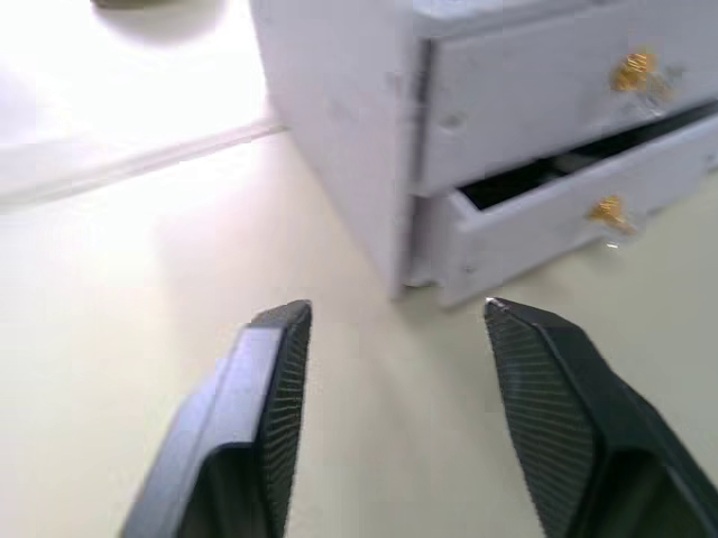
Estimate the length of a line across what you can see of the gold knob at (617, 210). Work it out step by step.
True size: about 1.2 cm
Edge pixels: (610, 228), (622, 201)
Size in pixels = sqrt((622 - 610)^2 + (228 - 201)^2) = 30 px
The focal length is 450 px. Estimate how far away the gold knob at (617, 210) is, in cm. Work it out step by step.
Depth = focal length * true size / size in pixels = 450 * 1.2 / 30 = 18.0 cm
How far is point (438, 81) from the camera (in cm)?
10.7
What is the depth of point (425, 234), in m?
0.166
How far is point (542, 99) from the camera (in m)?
0.126
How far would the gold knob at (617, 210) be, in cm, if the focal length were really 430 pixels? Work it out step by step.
Depth = focal length * true size / size in pixels = 430 * 1.2 / 30 = 17.2 cm
